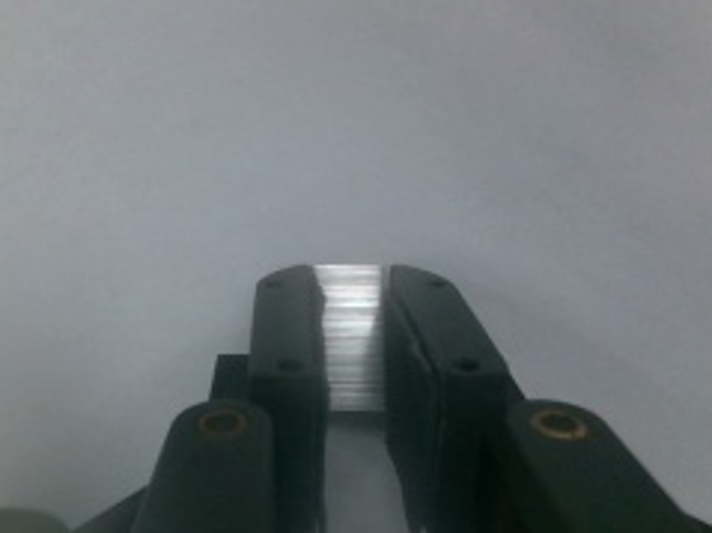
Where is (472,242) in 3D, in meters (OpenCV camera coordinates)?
(0.021, -0.004, 0.120)

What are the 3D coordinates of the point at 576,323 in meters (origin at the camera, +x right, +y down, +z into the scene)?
(0.038, 0.010, 0.117)

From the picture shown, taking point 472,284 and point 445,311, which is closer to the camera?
point 445,311

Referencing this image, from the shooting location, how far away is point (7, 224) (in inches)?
4.70

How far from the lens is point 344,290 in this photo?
9.9cm

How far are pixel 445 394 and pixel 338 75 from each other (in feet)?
0.26

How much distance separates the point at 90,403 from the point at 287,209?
5.0 cm

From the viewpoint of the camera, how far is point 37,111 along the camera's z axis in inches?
4.94

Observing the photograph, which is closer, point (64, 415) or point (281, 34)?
point (64, 415)

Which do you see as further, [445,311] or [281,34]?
[281,34]

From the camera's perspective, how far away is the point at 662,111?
0.13 m

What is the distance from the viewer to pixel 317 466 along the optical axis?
72 millimetres

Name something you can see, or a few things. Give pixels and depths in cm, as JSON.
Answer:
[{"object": "staple strip", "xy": [347, 340], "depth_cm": 9.3}]

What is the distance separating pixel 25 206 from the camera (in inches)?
4.74

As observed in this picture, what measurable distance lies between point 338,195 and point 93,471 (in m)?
0.07

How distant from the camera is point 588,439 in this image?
0.216 feet

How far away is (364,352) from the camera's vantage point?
9.3 centimetres

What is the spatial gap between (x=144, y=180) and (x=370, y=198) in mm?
44
